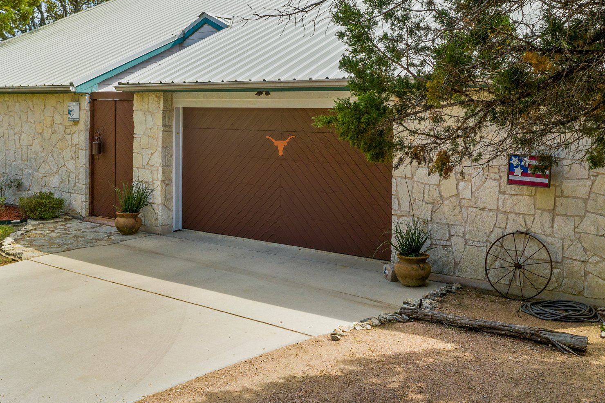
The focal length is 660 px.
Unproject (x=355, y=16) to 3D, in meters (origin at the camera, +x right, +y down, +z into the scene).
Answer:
(0.41, -1.41, 5.12)

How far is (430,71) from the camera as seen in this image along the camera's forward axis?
517 cm

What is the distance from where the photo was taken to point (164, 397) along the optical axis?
17.5 ft

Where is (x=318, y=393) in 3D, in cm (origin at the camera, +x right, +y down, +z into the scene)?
(13, 157, 534)

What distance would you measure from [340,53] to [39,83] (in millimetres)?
7270

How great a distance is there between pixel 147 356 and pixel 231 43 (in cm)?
803

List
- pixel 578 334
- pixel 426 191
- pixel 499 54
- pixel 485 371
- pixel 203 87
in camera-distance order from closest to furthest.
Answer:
pixel 499 54
pixel 485 371
pixel 578 334
pixel 426 191
pixel 203 87

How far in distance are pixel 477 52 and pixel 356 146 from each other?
4.05 ft

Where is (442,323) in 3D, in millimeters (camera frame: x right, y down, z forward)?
(1557, 1348, 7255)

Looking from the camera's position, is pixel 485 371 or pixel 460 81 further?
pixel 485 371

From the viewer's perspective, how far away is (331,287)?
28.5ft

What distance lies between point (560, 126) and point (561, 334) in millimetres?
2619

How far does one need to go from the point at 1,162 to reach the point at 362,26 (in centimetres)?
1329

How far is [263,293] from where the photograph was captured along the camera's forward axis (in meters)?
8.42

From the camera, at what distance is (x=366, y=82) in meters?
5.13

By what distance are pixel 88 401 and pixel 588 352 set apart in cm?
461

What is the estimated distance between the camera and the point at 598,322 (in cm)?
725

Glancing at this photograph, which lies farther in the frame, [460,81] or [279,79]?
[279,79]

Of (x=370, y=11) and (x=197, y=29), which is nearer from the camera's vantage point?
(x=370, y=11)

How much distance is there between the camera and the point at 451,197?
8.72 metres

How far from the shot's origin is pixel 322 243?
10720 mm

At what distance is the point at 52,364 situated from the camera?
6.07 meters

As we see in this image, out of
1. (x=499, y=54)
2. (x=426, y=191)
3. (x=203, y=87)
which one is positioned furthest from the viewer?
(x=203, y=87)
